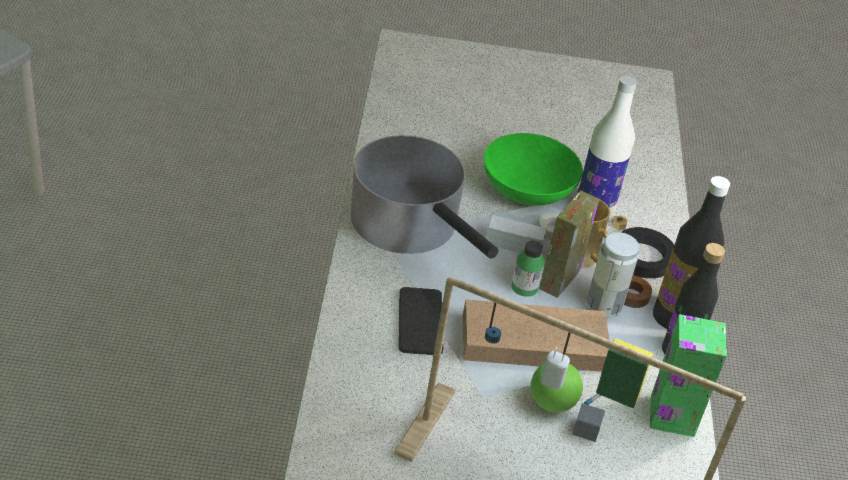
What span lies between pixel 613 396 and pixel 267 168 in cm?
205.1

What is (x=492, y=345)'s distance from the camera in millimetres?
2034

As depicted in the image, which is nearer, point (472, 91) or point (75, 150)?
point (472, 91)

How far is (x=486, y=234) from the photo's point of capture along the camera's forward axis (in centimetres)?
226.2

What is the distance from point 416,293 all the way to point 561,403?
342mm

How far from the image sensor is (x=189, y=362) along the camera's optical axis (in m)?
3.02

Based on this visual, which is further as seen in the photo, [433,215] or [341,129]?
[341,129]

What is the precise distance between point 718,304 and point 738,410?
1791mm

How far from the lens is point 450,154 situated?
228.6cm

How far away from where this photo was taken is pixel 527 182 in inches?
95.32

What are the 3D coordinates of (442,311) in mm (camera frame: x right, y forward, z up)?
(26, 1779, -101)

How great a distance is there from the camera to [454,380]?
2019 millimetres

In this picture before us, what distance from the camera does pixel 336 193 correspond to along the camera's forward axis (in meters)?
3.56

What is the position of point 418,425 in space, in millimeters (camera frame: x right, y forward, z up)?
(-8, 1925, -284)

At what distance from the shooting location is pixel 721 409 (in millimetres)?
3107

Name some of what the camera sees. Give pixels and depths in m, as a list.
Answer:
- jar [613, 274]: 2.095 m

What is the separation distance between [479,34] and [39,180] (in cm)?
161.6

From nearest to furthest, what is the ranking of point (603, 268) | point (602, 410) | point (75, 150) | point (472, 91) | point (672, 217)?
point (602, 410)
point (603, 268)
point (672, 217)
point (472, 91)
point (75, 150)
